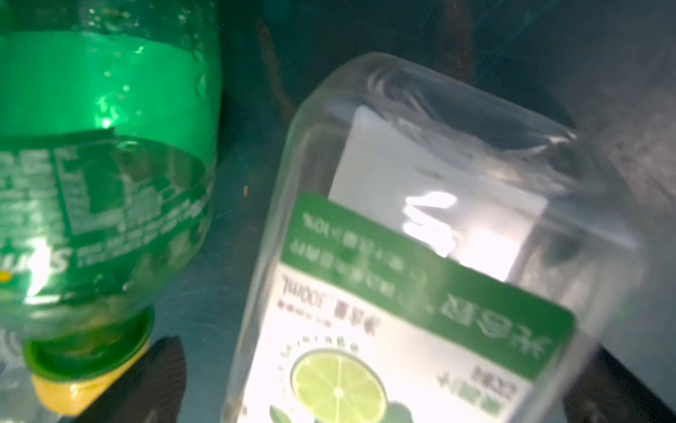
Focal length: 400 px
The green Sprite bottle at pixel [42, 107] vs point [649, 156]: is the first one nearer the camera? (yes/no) yes
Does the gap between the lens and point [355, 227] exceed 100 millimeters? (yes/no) no
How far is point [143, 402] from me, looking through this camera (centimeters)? 9.3 centimeters or so.
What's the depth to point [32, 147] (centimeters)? It's roughly 6.9 centimeters from the lens.
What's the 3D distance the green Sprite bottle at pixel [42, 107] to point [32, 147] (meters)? My estimate is 0.006 meters.
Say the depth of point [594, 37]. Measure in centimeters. It's about 8.2 centimeters away.
